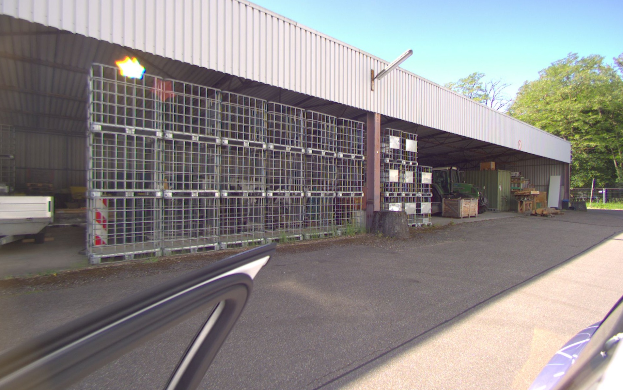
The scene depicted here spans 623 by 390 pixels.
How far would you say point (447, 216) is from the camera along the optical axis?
55.4 ft

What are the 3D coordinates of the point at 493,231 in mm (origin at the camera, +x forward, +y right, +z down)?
(11468, 6393, 1240)

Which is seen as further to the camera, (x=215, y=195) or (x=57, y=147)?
(x=57, y=147)

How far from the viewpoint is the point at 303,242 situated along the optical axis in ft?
28.3

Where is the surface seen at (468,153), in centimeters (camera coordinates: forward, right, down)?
(3140, 1511, -389)

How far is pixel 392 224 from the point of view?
32.5 feet

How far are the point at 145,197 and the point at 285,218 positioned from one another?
4122 millimetres

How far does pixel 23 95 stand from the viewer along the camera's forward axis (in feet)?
39.4

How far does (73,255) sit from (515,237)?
11663 millimetres

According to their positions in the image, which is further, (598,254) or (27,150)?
(27,150)

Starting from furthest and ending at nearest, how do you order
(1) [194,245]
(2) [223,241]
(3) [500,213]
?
(3) [500,213] > (2) [223,241] > (1) [194,245]

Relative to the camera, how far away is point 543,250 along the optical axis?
8.14 metres

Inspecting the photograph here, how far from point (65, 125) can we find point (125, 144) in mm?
13424

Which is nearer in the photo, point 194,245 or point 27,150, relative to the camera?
point 194,245

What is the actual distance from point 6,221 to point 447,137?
68.7 ft

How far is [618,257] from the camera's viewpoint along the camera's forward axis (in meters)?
7.41

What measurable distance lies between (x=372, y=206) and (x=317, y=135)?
2.93m

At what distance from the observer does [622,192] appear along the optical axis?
3722 cm

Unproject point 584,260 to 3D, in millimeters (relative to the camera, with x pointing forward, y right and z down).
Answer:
(6957, 5780, 1334)

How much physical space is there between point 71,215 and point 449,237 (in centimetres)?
1231

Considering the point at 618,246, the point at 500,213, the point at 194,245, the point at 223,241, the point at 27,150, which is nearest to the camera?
the point at 194,245

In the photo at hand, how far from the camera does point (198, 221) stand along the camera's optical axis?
784 cm

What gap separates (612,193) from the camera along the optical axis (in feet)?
117
